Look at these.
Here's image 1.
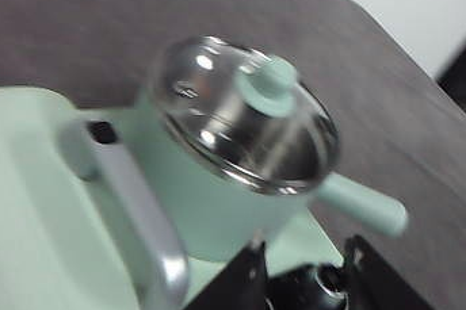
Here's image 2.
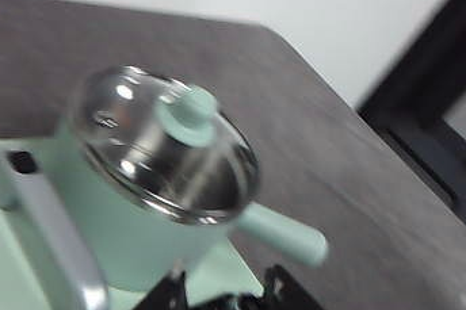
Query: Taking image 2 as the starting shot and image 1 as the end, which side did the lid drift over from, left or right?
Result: Left.
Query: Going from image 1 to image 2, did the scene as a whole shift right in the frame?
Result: No.
